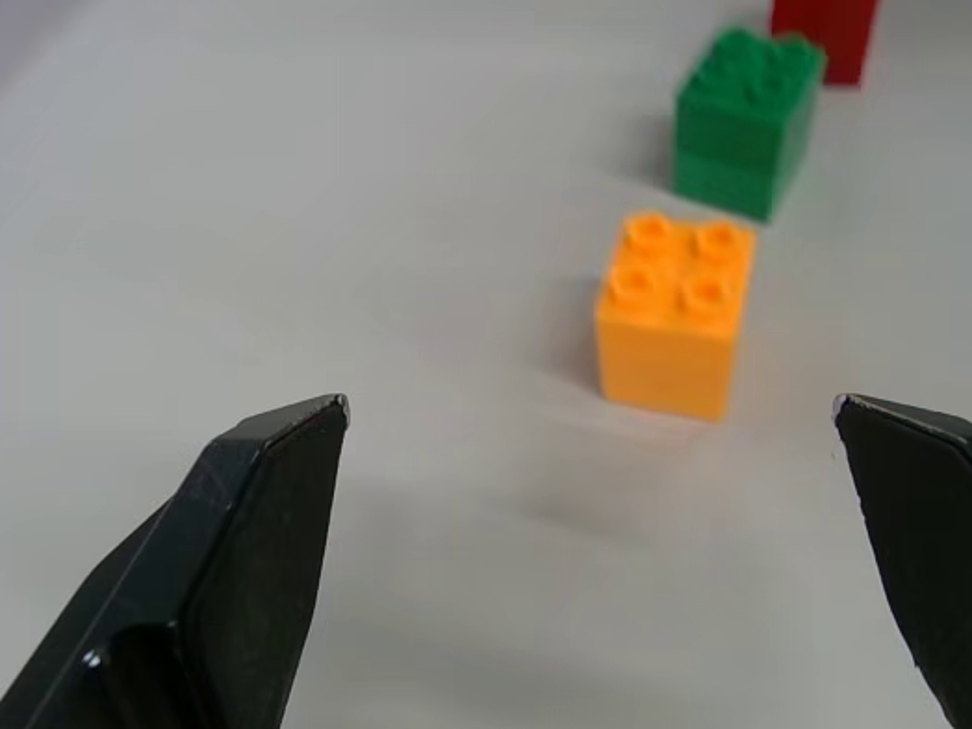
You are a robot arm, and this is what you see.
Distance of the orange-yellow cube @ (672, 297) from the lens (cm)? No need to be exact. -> approximately 15 cm
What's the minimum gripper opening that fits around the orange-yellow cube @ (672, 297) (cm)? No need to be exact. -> approximately 3 cm
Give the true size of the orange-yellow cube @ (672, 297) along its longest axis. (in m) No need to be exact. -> approximately 0.04 m
